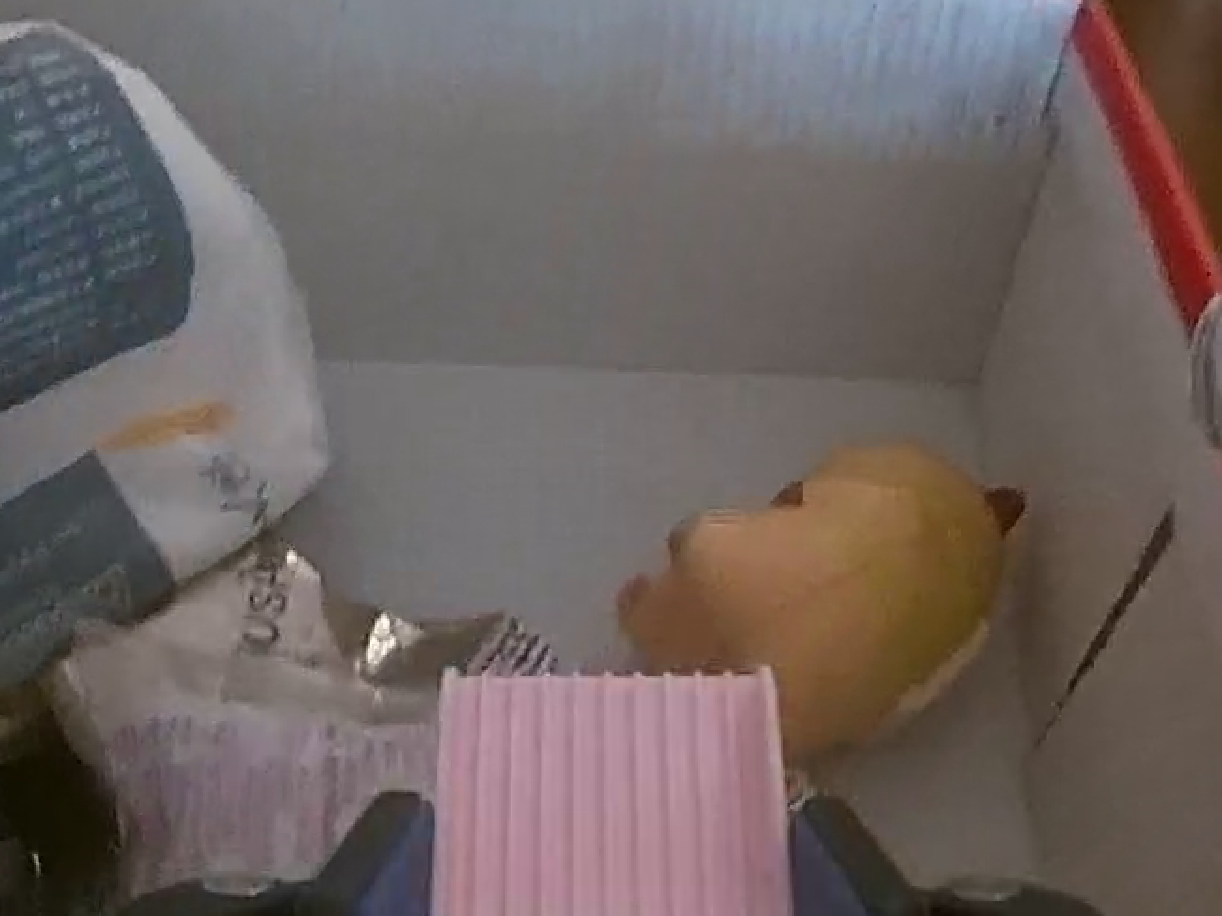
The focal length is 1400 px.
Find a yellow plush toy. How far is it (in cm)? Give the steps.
Pixel: (851, 586)
Edge pixels: (787, 489), (897, 722)
Size in the image = sqrt((897 - 787)**2 + (722 - 489)**2) = 258 px
Physical size ~ 4.5 cm
Distance = focal length * physical size / size in the image = 1400 * 4.5 / 258 = 24.4 cm
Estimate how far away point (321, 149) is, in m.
0.277
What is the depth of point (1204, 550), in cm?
18.9
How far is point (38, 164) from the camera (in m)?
0.178
